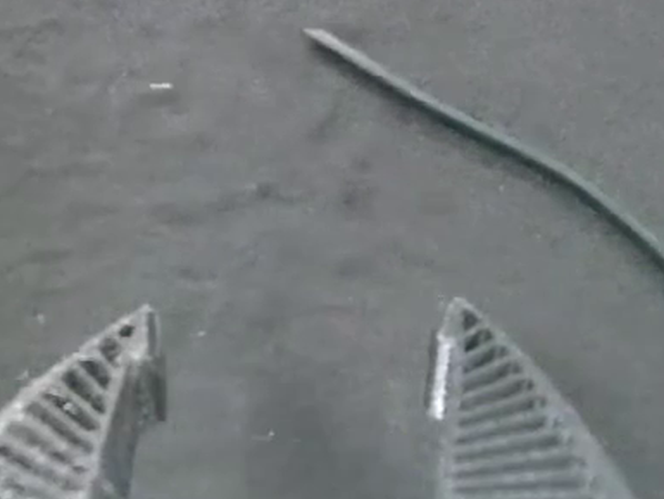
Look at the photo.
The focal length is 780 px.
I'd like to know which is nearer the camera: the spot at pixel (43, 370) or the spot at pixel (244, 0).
The spot at pixel (43, 370).
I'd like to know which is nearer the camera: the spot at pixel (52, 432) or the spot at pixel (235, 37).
The spot at pixel (52, 432).
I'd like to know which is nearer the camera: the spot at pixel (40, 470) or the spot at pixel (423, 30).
The spot at pixel (40, 470).
